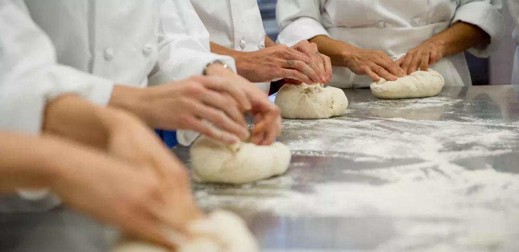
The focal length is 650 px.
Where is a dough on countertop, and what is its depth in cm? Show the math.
Pixel: (237, 161)
Edge pixels: (191, 161), (289, 161)
Apparent size = 289 - 191 = 98 px
Real size ≈ 16.0 cm
Distance from the camera = focal length * real size / apparent size = 650 * 16.0 / 98 = 106.1 cm
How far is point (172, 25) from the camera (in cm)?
134.8
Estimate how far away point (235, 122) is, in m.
0.997
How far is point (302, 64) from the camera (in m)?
1.528
